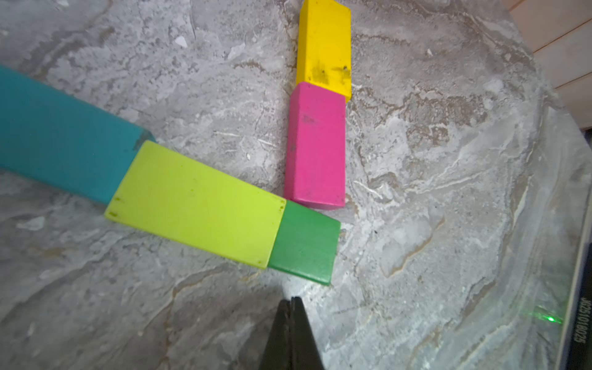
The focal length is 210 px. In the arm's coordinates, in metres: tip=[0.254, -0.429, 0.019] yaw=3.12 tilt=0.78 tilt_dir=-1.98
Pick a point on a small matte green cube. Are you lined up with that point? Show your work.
Small matte green cube: pixel (304, 248)
Spot straight below the gripper: (287, 304)
Offset right in the image ≈ 0.001 m
Offset up in the image ≈ 0.024 m
Image right, in the arm's axes = (cos(yaw), sin(yaw)) = (cos(3.12), sin(3.12)) = (-1.000, 0.022)
Image up, in the arm's axes = (-sin(yaw), cos(yaw)) = (-0.022, -1.000)
Move = offset right × image right + offset up × image up = 0.001 × (-1.000, 0.022) + 0.024 × (-0.022, -1.000) = (-0.002, -0.024) m
Target = tip + move = (0.254, -0.429) + (-0.002, -0.024) = (0.252, -0.453) m
Distance to move = √((-0.002)² + (-0.024)²) = 0.024 m
Lined up (within 0.02 m)? 0.024 ≥ 0.02, so no
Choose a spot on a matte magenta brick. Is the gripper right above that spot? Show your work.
Matte magenta brick: pixel (315, 147)
Spot straight below the gripper: (287, 304)
Offset right in the image ≈ 0.009 m
Offset up in the image ≈ 0.069 m
Image right, in the arm's axes = (cos(yaw), sin(yaw)) = (cos(3.12), sin(3.12)) = (-1.000, 0.022)
Image up, in the arm's axes = (-sin(yaw), cos(yaw)) = (-0.022, -1.000)
Move = offset right × image right + offset up × image up = 0.009 × (-1.000, 0.022) + 0.069 × (-0.022, -1.000) = (-0.011, -0.069) m
Target = tip + move = (0.254, -0.429) + (-0.011, -0.069) = (0.243, -0.498) m
Distance to move = √((-0.011)² + (-0.069)²) = 0.070 m
Lined up (within 0.02 m)? 0.070 ≥ 0.02, so no
